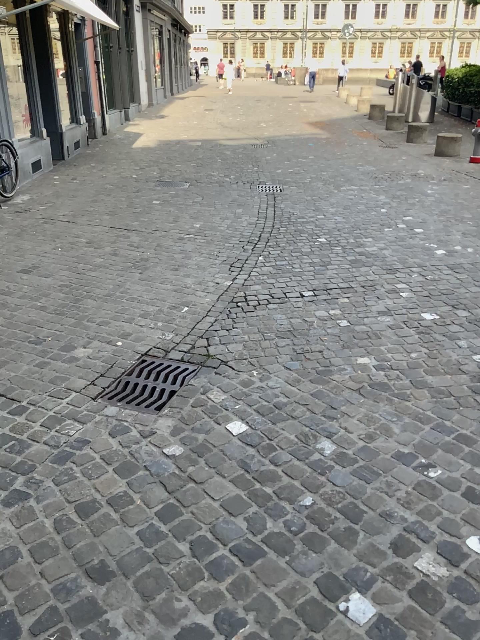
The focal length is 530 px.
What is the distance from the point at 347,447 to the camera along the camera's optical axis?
92.1 inches

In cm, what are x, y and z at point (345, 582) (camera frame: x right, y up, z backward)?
(34, -86, -170)

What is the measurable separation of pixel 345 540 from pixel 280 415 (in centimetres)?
82

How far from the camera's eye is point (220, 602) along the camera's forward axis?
1641 millimetres

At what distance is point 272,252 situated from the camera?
4.89m

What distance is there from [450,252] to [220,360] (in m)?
2.79

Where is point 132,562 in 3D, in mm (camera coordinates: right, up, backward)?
(-358, -839, -1781)

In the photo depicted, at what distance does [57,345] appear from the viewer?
10.8 ft

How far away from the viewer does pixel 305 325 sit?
3.54 metres

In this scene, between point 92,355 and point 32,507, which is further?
point 92,355

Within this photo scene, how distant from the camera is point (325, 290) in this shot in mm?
4090

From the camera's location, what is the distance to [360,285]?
13.7ft

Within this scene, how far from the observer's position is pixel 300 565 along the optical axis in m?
1.77

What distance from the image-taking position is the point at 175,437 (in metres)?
2.47

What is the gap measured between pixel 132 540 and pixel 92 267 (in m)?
3.04

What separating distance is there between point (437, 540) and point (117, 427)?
4.82 feet

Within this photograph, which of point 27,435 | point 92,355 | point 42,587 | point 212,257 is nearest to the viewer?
point 42,587

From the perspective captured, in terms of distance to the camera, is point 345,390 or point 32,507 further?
point 345,390

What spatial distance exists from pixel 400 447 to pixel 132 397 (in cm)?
136

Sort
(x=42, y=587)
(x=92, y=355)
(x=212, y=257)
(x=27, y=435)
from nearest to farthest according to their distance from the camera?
1. (x=42, y=587)
2. (x=27, y=435)
3. (x=92, y=355)
4. (x=212, y=257)

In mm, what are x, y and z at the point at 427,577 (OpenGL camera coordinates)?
(607, -852, -1706)

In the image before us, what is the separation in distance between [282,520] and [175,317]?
198 cm

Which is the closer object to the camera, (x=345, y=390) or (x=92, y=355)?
(x=345, y=390)
